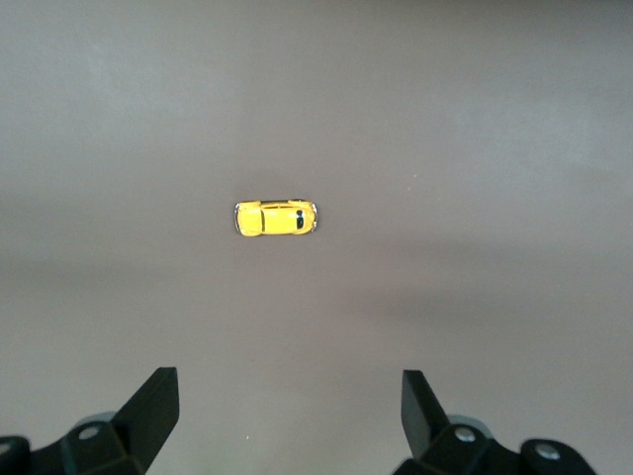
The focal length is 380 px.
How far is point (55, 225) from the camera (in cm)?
53.0
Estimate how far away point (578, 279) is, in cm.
56.2
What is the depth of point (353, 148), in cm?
52.0
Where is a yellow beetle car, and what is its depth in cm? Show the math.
Location: (293, 217)
Opposite edges: (234, 219), (316, 216)
Size in the image = √((316 − 234)² + (219 − 216)²) = 82 px
Physical size ≈ 11.1 cm
Distance = focal length × physical size ÷ size in the image = 380 × 11.1 ÷ 82 = 51.4 cm
